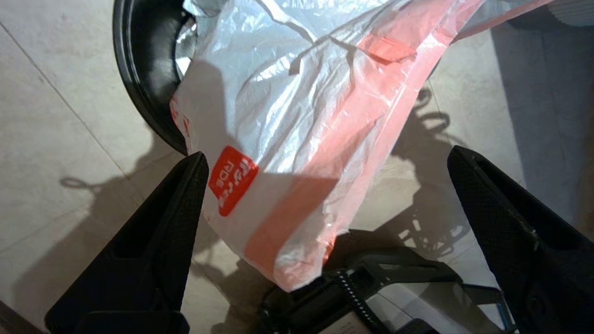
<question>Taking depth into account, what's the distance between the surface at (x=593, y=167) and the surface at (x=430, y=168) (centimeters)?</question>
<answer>About 47.2 cm</answer>
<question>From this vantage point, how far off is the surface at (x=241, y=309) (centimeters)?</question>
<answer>About 69.8 cm</answer>
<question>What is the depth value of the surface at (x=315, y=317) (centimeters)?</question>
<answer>About 45.0 cm</answer>
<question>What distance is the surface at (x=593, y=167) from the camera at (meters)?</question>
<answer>About 0.825 m</answer>
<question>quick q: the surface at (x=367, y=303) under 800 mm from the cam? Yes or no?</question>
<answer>Yes</answer>
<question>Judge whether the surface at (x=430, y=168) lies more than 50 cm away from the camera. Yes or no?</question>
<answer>Yes</answer>
